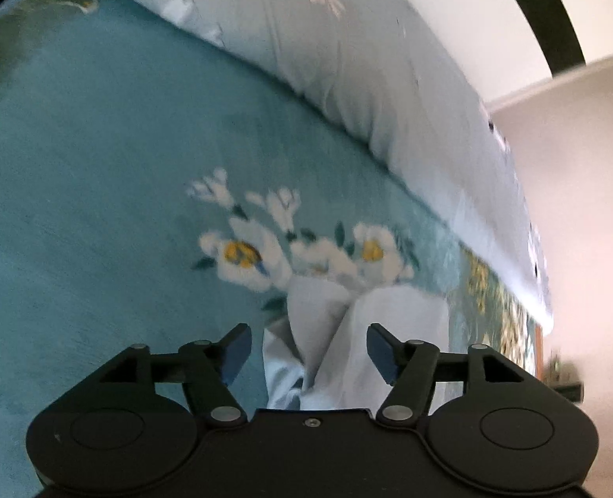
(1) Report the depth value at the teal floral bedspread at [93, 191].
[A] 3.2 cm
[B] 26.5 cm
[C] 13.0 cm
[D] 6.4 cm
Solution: C
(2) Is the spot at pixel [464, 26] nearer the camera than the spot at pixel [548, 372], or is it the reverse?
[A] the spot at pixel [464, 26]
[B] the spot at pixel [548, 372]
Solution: A
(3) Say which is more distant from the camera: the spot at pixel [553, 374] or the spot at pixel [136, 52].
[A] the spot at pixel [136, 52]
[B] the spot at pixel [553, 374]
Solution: B
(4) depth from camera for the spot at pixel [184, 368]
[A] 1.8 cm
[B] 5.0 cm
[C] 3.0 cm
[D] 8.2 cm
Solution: D
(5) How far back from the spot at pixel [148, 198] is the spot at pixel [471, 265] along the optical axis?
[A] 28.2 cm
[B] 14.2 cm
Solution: A
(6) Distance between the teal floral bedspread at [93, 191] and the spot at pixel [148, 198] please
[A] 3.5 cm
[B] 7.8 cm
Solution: A
